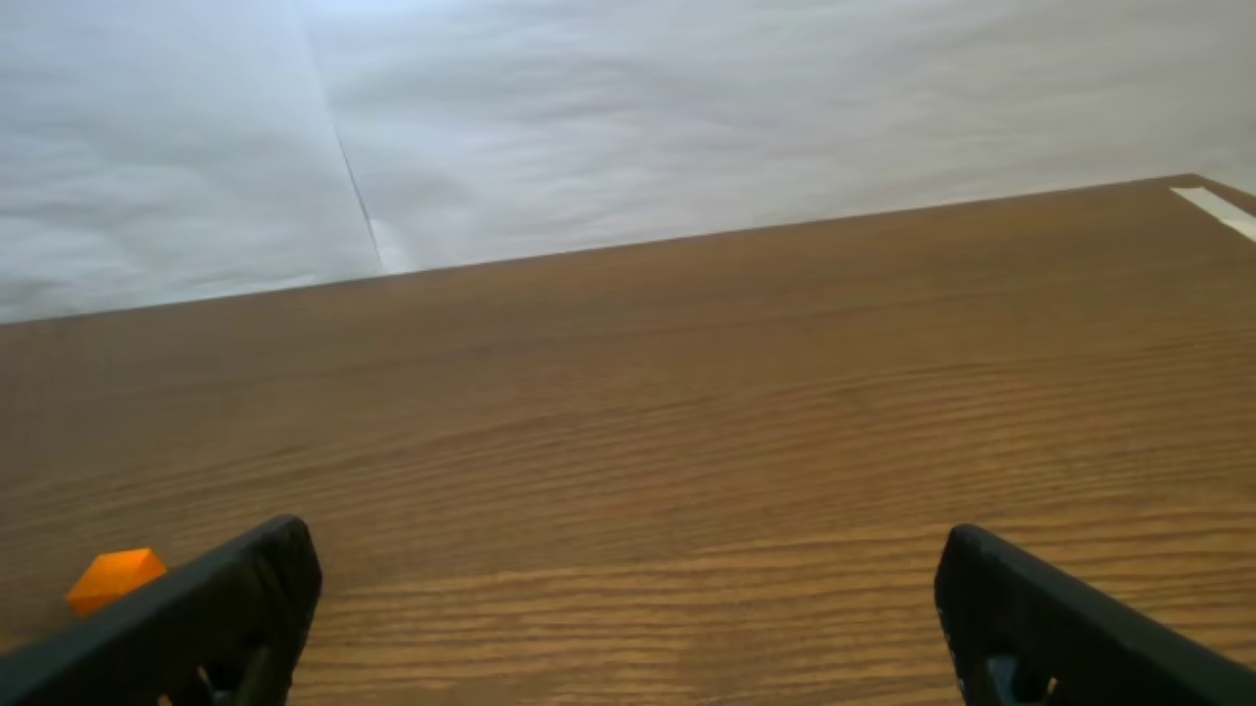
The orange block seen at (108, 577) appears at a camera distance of 0.306 m.
